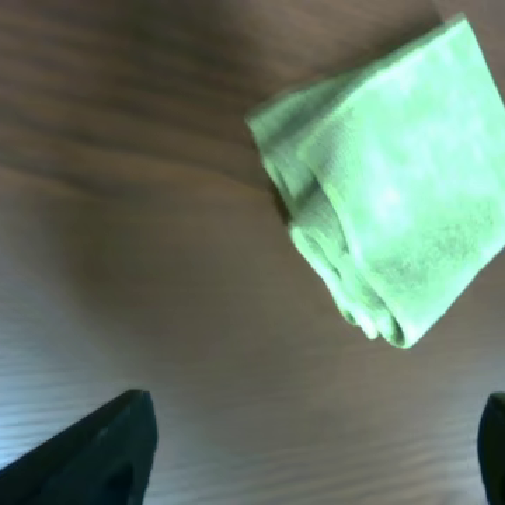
1. Is the robot's tool lined up with the cloth at column 389, row 145, allowing 2 cm of error? Write 1 for yes and 0 for no.
0
2. What forward advance puts the fingertips level with the cloth at column 389, row 145? Reply in plain English.
Roughly 14.8 cm ahead of the tips.
